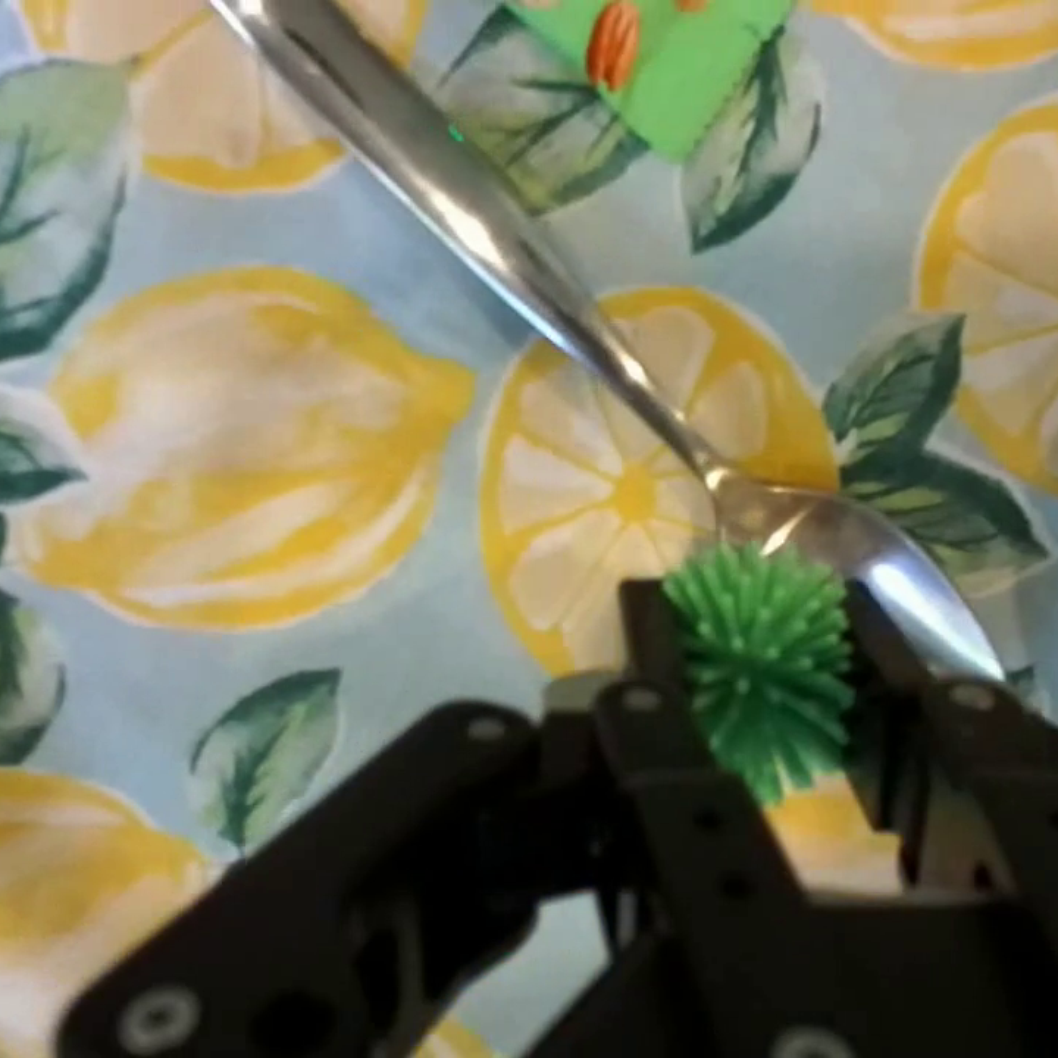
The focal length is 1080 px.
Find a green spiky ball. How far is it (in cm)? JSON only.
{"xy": [757, 600], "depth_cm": 16.1}
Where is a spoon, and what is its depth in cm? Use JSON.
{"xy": [357, 90], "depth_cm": 18.9}
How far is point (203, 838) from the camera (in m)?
0.215
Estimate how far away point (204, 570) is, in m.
0.206
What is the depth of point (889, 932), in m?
0.092
